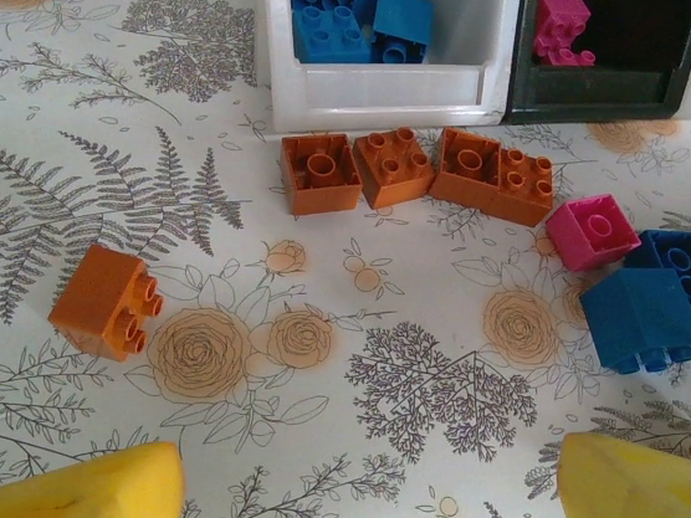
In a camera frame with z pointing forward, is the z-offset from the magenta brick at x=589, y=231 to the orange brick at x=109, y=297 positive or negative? negative
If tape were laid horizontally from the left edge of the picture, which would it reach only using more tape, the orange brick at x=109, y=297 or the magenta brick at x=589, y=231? the magenta brick
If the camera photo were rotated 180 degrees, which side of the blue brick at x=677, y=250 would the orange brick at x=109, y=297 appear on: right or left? right
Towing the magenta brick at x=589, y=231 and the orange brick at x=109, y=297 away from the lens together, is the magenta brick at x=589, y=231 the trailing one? no
